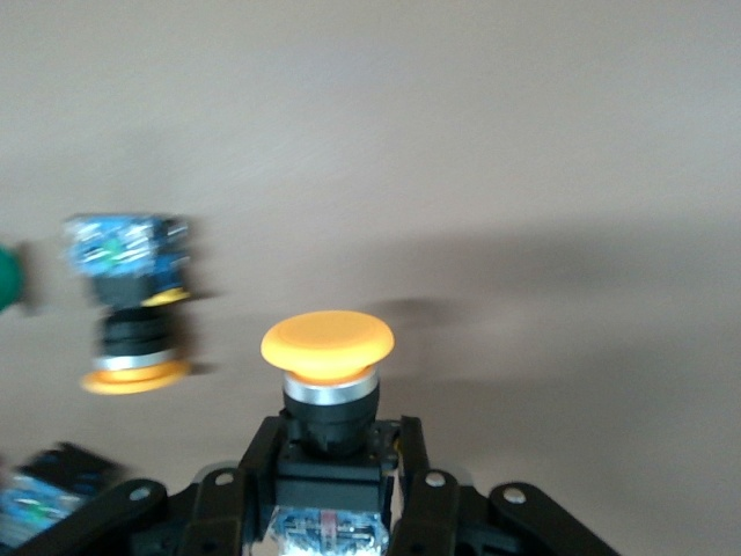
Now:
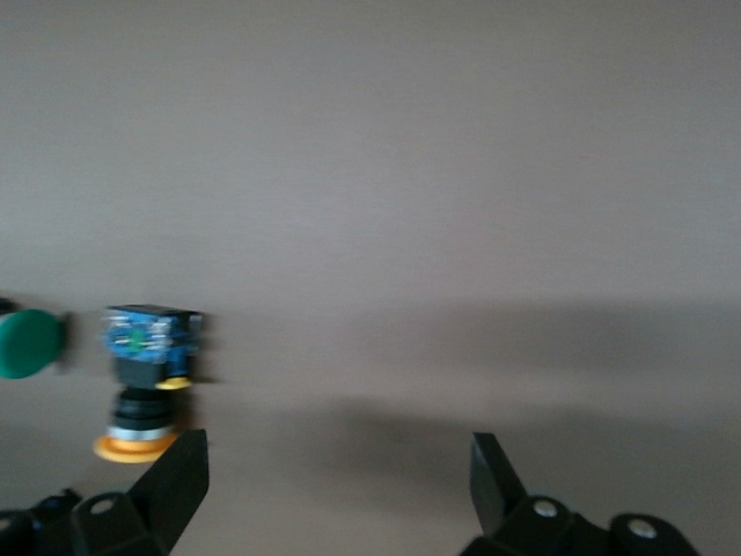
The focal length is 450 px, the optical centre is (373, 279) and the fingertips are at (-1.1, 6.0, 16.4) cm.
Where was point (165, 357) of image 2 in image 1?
[151, 266]
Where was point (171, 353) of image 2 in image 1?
[158, 262]
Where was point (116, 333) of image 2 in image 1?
[85, 247]
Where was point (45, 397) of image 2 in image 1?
[13, 344]
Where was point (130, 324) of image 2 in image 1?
[102, 233]
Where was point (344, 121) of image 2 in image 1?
out of view
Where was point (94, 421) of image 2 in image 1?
[77, 358]
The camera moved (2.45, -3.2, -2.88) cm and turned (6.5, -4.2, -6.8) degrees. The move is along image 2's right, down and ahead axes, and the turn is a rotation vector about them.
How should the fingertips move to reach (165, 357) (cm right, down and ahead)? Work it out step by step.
In image 1: (151, 266)
Lens distortion: small
Without the rotation = (151, 266) rotated by (-6.5, 4.2, 6.8) degrees = (191, 293)
Parallax in y = 293 − 357 = -64 px
Pixels from centre = 293 − 279 = 14 px
Depth = (focal length × move down − pixels from centre × move ahead) ÷ parallax = (450 × (-3.2) − 14 × (-2.88)) ÷ (-64) = (-1440 − (-40.32)) ÷ (-64) = -1399.68 ÷ (-64) = 21.9 cm
Right of the camera = (x − centre x) × depth ÷ focal length = (165 − 373) × 21.9 ÷ 450 = -10.1 cm
Down from the camera = (y − centre y) × depth ÷ focal length = (357 − 279) × 21.9 ÷ 450 = 3.8 cm
From the fingertips = (right, down, depth) − fingertips = (-10.1, 3.8, 21.9) − (-1.1, 6.0, 16.4) = (-9.0, -2.2, 5.5) cm
Between the fingers? no
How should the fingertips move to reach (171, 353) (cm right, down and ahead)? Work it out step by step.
In image 1: (158, 262)
Lens distortion: small
Without the rotation = (158, 262) rotated by (-6.5, 4.2, 6.8) degrees = (198, 290)
Parallax in y = 290 − 353 = -63 px
Pixels from centre = 290 − 279 = 11 px
Depth = (focal length × move down − pixels from centre × move ahead) ÷ parallax = (450 × (-3.2) − 11 × (-2.88)) ÷ (-63) = (-1440 − (-31.68)) ÷ (-63) = -1408.32 ÷ (-63) = 22.4 cm
Right of the camera = (x − centre x) × depth ÷ focal length = (171 − 373) × 22.4 ÷ 450 = -10.1 cm
Down from the camera = (y − centre y) × depth ÷ focal length = (353 − 279) × 22.4 ÷ 450 = 3.7 cm
From the fingertips = (right, down, depth) − fingertips = (-10.1, 3.7, 22.4) − (-1.1, 6.0, 16.4) = (-9.0, -2.3, 6.0) cm
Between the fingers? no
